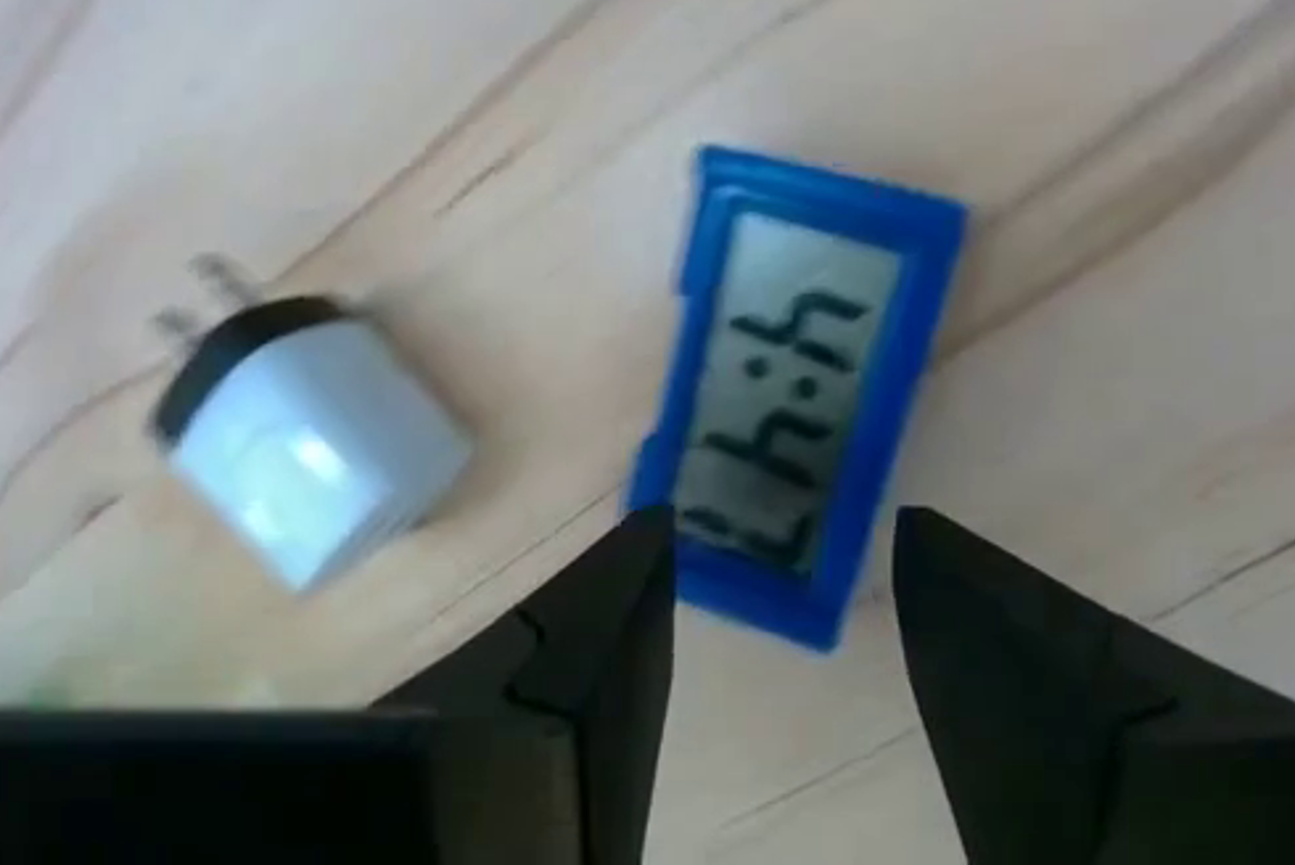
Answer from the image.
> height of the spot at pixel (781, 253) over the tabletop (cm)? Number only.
1.5
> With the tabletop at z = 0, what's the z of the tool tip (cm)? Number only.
2.1
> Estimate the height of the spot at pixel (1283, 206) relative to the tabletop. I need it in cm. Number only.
0.0
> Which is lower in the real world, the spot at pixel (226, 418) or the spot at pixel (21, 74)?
spot at pixel (21, 74)
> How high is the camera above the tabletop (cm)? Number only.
12.4
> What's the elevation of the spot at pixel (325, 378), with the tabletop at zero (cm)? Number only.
2.1
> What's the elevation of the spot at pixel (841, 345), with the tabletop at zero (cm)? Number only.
1.5
